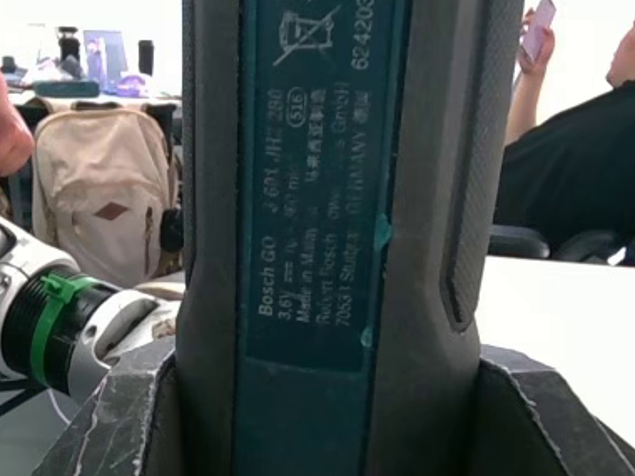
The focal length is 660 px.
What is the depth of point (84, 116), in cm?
124.7
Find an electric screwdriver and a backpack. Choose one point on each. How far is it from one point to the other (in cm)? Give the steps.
Electric screwdriver: pixel (351, 35), depth ≈ 6.1 cm
Backpack: pixel (107, 169), depth ≈ 122.9 cm
Difference across the image ≈ 37.3 cm
Depth difference = 122.9 − 6.1 = 116.8 cm
Total distance = √(difference across the image² + depth difference²) = √(37.3² + 116.8²) = 122.6 cm
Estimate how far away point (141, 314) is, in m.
0.272
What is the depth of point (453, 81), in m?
0.062
